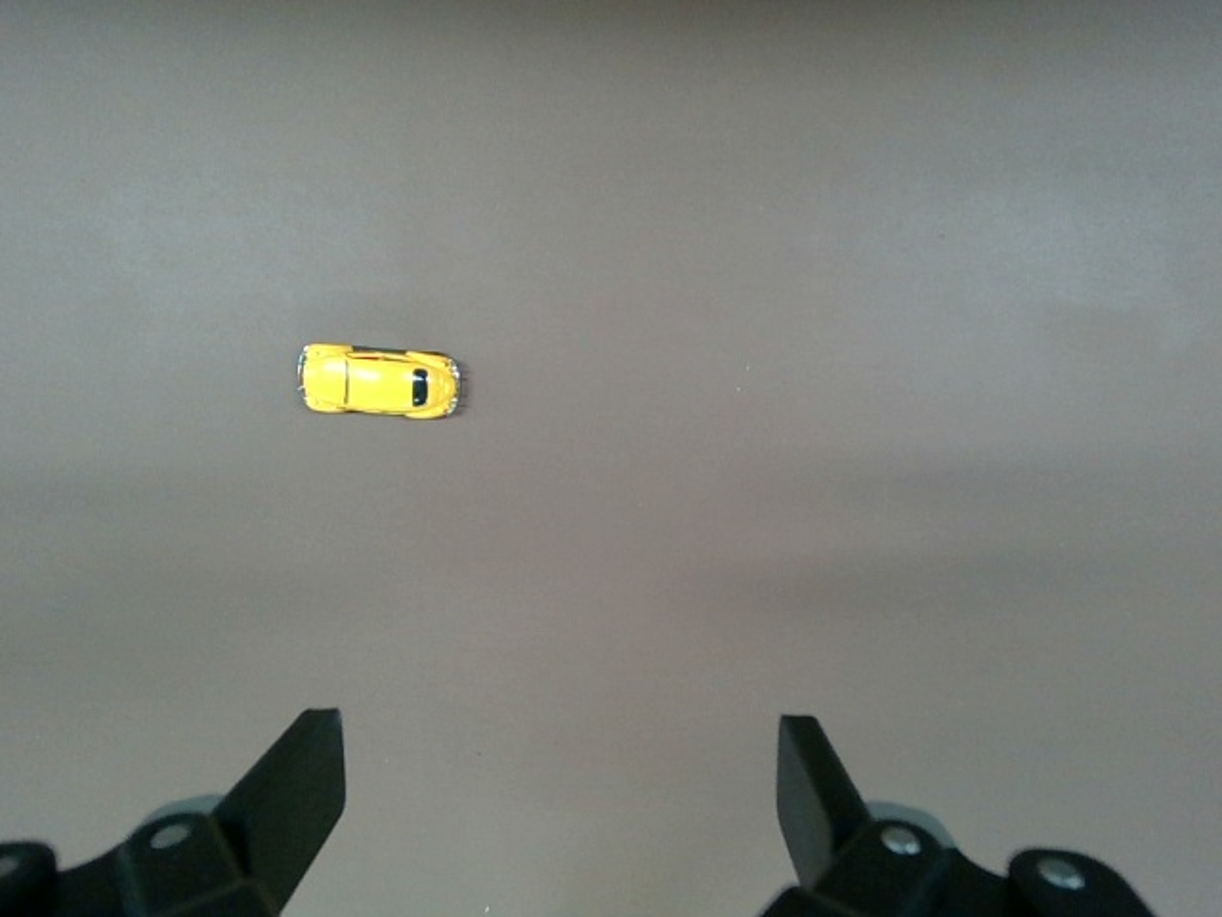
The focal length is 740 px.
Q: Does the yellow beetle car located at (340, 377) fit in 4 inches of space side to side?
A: Yes
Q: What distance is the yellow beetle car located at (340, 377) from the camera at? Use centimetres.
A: 49.7 centimetres
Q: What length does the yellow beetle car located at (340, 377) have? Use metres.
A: 0.108 metres
